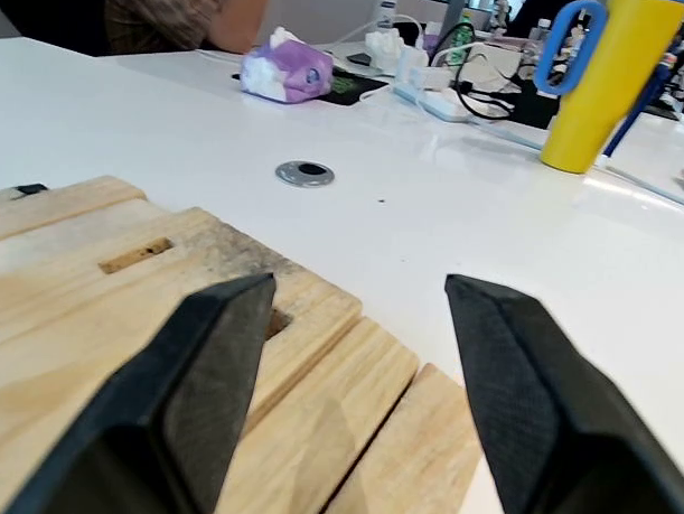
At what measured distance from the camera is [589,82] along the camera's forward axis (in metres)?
0.409

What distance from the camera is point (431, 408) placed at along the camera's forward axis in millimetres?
134

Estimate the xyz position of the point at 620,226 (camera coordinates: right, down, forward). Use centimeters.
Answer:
(28.6, -3.1, 34.4)

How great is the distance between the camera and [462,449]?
0.404ft

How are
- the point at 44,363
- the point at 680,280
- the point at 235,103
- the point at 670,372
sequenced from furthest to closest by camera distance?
the point at 235,103, the point at 680,280, the point at 670,372, the point at 44,363

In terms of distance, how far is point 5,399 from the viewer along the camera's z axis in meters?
0.114

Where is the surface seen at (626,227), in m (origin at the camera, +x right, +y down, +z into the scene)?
(0.292, -0.030, 0.344)

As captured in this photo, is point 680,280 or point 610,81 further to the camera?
point 610,81

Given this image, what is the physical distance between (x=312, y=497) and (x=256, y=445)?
0.025m

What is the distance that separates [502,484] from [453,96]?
685 mm

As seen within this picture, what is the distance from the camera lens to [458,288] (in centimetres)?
9.6

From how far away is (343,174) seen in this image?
1.175 ft

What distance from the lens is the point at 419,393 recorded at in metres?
0.139

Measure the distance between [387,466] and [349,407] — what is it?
0.024 meters

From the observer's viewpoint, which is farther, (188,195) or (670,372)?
(188,195)

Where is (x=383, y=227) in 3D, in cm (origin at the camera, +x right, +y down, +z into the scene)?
(3.4, -2.4, 28.1)

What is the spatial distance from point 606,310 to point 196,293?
0.263 metres

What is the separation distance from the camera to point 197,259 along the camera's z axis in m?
0.184

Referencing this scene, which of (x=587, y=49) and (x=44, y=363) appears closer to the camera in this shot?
(x=44, y=363)

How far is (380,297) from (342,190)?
147 mm

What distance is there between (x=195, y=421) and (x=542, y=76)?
519mm

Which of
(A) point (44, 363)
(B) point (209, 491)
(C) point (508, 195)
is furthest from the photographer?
(C) point (508, 195)

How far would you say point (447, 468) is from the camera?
11.7 cm
